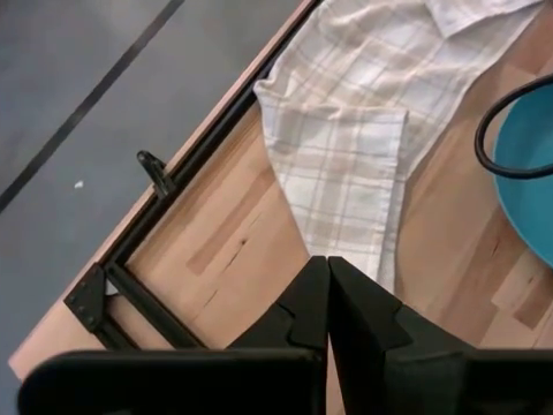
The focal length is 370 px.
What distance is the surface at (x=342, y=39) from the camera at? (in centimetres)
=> The z-distance from the camera to the surface at (x=342, y=39) is 48.3 cm.
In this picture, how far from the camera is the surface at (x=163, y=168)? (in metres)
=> The camera is separated from the surface at (x=163, y=168) by 0.502 m.
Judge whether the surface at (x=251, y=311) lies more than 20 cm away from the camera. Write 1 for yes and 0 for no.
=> 1
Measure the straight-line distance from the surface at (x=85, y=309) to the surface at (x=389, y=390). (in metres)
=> The vector from the surface at (x=85, y=309) to the surface at (x=389, y=390) has a length of 0.474 m.
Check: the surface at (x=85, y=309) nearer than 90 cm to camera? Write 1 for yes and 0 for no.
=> 1
